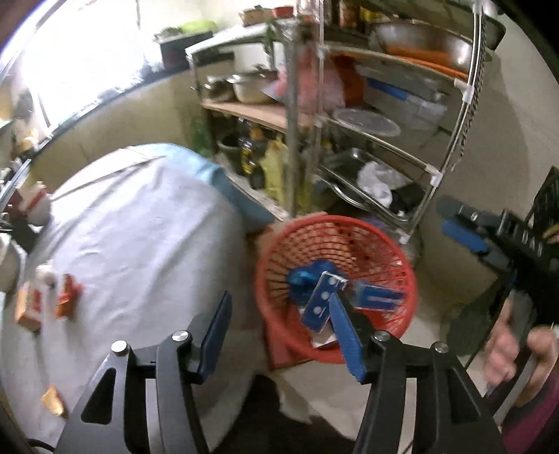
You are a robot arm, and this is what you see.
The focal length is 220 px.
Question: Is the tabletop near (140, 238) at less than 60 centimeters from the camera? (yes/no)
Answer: Yes.

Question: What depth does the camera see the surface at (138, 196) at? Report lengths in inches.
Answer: 13.9 inches.

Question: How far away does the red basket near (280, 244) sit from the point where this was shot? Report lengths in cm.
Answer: 34.3 centimeters.

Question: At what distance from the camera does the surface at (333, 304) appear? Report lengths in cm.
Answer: 10.8 centimeters.

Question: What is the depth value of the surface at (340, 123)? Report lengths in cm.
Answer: 42.8 centimeters.

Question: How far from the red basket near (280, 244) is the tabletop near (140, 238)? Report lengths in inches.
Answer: 8.9 inches.

